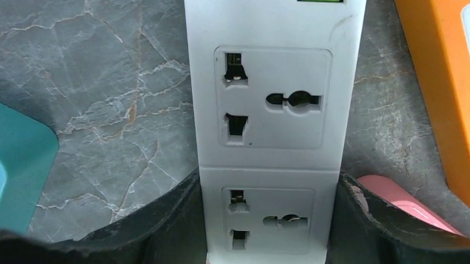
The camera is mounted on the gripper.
In a mirrored, selfie-style preview of this shot, which way from the teal USB block at (4, 145) is the grey-white power strip at (276, 2): left or right? Answer: left
If someone looked at this image through the back of the sheet, on which side of the grey-white power strip at (276, 2) would they see the teal USB block at (4, 145), left or right? Answer: right
